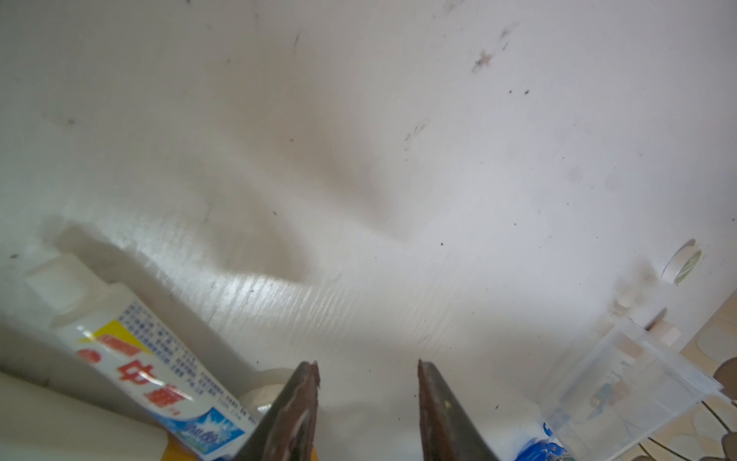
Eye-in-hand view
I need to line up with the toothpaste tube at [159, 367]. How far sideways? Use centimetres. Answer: Left 6.9 cm
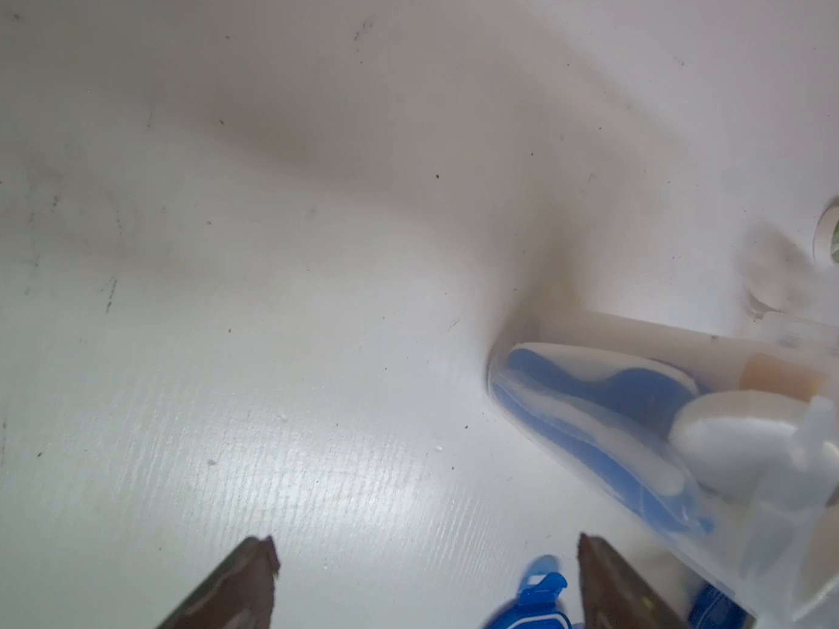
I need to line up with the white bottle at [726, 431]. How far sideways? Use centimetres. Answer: Right 9.0 cm
